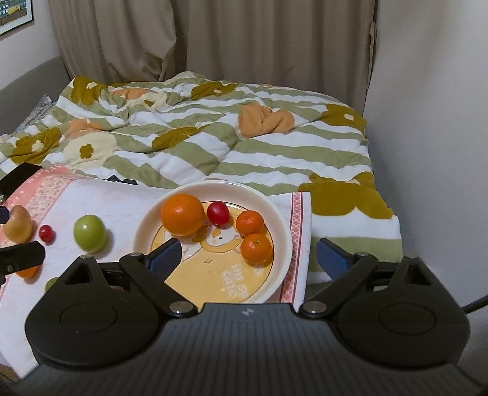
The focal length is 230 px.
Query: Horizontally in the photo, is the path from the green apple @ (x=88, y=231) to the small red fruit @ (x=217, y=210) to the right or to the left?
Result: Right
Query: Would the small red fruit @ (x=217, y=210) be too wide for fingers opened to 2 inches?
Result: No
